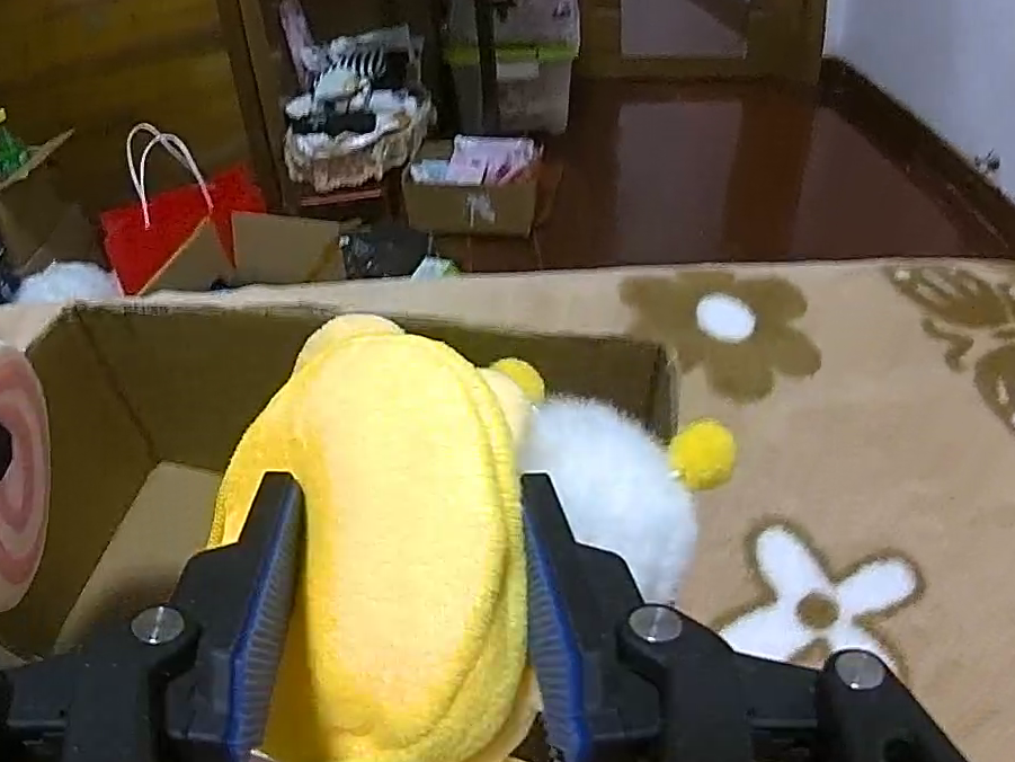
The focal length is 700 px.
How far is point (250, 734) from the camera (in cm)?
6.6
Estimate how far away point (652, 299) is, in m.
0.384
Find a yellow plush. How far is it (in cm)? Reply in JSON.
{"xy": [406, 699], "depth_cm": 8.6}
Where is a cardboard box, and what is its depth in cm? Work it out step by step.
Position in the image: (506, 211)
Edge pixels: (404, 203), (539, 201)
Size in the image = √((539 - 404)² + (203 - 201)²) = 135 px
True size ≈ 24.0 cm
Depth = focal length × true size / size in the image = 700 × 24.0 / 135 = 124.4 cm
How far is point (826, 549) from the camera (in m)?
0.242
